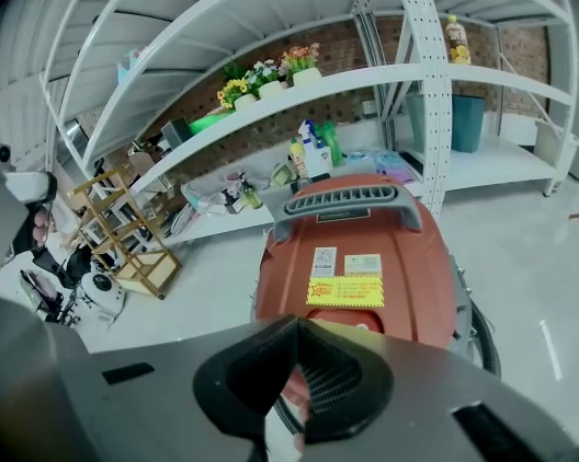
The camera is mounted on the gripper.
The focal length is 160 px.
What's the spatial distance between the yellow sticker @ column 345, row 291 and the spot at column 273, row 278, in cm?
Measured point to point, the yellow sticker @ column 345, row 291 and the spot at column 273, row 278 are 7.4 centimeters apart.
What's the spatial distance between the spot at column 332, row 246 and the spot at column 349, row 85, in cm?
Measured point to point, the spot at column 332, row 246 and the spot at column 349, row 85 are 51.0 centimeters apart.
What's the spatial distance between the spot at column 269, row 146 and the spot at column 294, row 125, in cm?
Measured point to point, the spot at column 269, row 146 and the spot at column 294, row 125 are 24.0 centimeters apart.
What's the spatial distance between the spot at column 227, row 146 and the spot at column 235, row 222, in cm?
Measured point to point, the spot at column 227, row 146 and the spot at column 235, row 222 are 75.5 centimeters apart.
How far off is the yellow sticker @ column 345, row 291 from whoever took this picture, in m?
In this image, the depth of the yellow sticker @ column 345, row 291 is roughly 0.125 meters.
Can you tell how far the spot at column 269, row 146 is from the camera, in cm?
The z-distance from the camera to the spot at column 269, row 146 is 115.5 centimeters.
